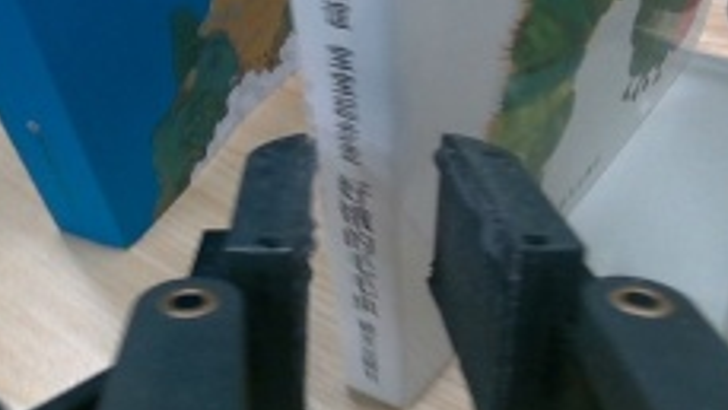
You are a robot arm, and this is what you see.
Point <344, 265> has a depth from the camera of 5.3 inches.
Looking through the camera, point <198, 116> is about 8.6 inches away.
Point <198, 116> and point <605, 125> are 4.9 inches apart.
The depth at point <500, 351> is 3.0 inches.
Point <7, 300> sits 7.8 inches from the camera.
Along the camera's viewing axis, point <147, 205> is 8.2 inches out.
